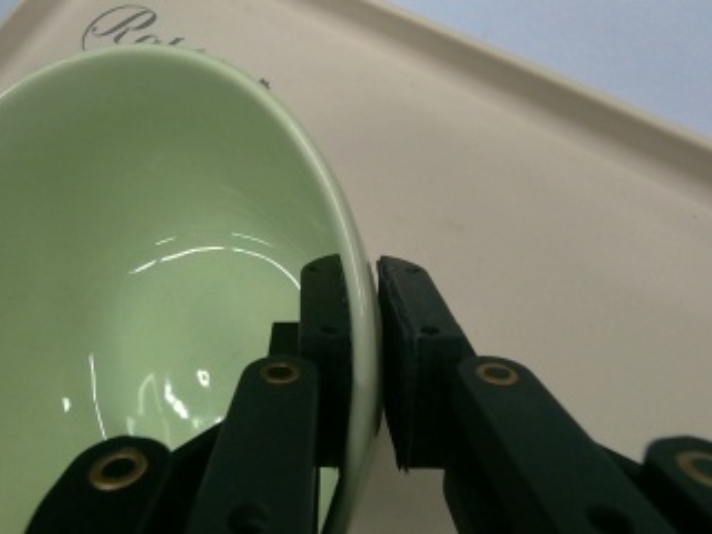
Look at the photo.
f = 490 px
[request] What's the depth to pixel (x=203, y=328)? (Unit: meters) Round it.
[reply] ~0.12m.
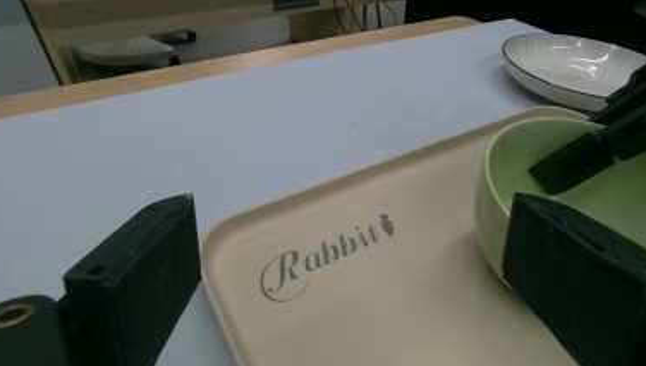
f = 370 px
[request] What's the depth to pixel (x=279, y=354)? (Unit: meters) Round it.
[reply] ~0.19m.
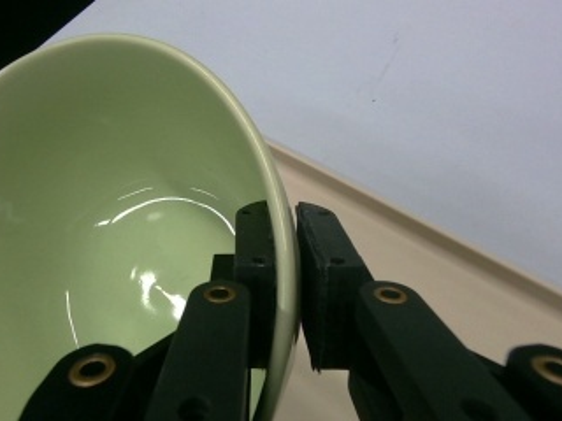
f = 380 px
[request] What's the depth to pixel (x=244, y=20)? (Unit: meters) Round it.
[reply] ~0.36m.
